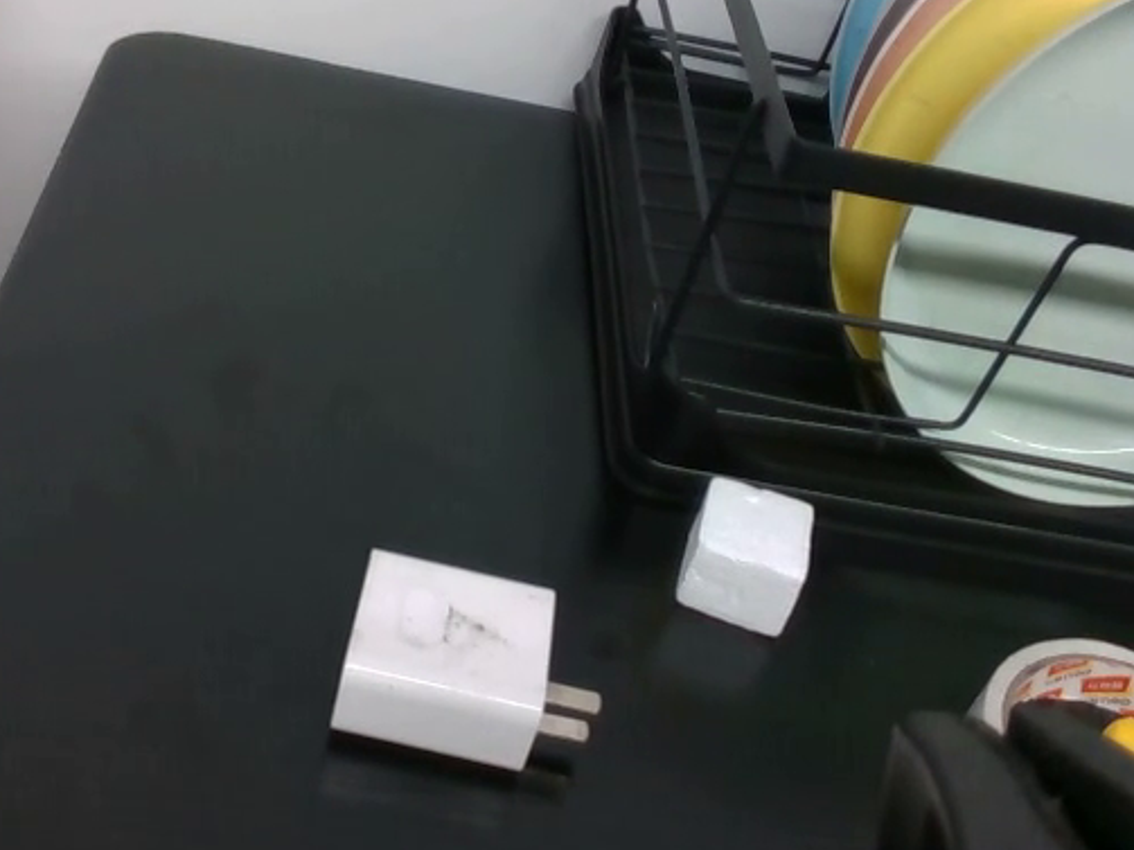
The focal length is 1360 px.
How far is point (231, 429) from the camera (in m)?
0.459
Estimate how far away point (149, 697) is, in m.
0.370
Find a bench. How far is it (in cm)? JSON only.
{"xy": [204, 470], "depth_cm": 44.1}
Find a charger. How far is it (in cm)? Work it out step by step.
Location: (445, 659)
Opposite edges: (351, 638), (597, 694)
Span in the image = √((597 − 351)² + (694 − 638)²) = 252 px
Actual span ≈ 7.1 cm
Distance from the camera = focal length × actual span ÷ span in the image = 1360 × 7.1 ÷ 252 = 38.3 cm
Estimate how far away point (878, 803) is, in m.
0.389
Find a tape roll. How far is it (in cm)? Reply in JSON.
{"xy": [1081, 688], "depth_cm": 42.4}
